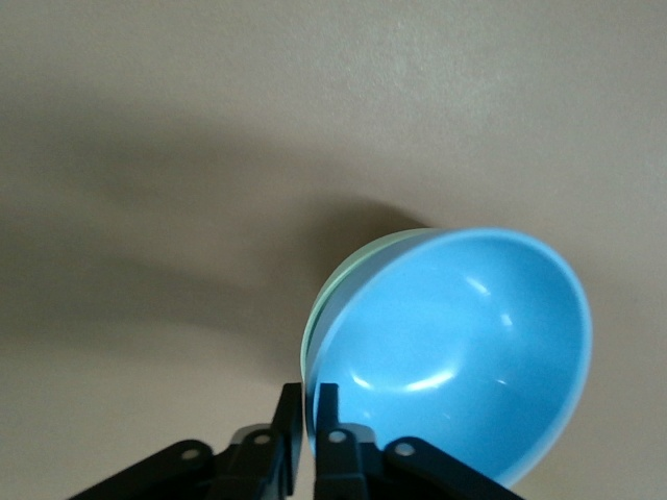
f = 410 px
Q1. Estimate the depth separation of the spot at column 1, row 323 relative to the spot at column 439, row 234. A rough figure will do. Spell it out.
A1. Sixty-four millimetres

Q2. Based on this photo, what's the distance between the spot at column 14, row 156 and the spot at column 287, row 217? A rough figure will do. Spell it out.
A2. One hundred forty-three millimetres

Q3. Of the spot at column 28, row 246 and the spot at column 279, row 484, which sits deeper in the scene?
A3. The spot at column 28, row 246

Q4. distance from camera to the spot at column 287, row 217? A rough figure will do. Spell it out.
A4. Two hundred thirty-six millimetres

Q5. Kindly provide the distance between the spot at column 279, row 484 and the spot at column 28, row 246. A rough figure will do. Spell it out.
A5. Two hundred one millimetres

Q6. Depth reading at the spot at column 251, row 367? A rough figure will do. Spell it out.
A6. Two hundred seventy millimetres

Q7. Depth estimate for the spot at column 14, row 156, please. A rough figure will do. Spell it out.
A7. Two hundred five millimetres

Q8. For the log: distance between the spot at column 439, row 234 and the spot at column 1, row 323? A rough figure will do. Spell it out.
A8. Two hundred fifty-four millimetres

